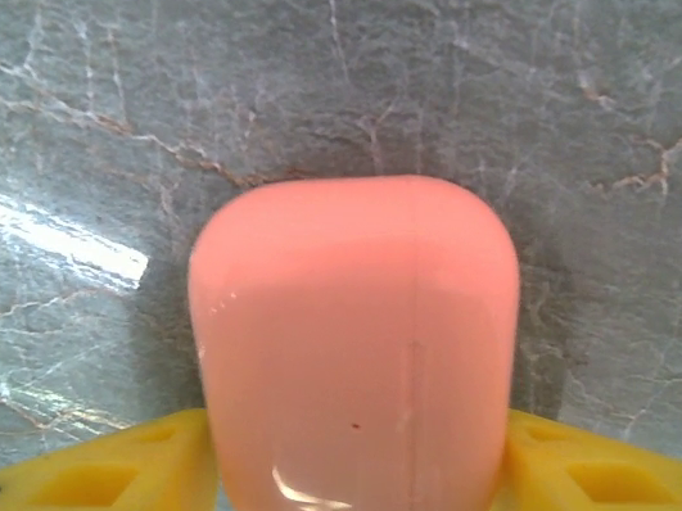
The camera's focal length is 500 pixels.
The coral-pink charging case at (353, 348) sits 0.065 m from the camera.
Of pixel (123, 381) and pixel (162, 57), the one with the larger depth is pixel (123, 381).
Checking pixel (72, 64) against pixel (25, 428), the one with less depth is pixel (72, 64).
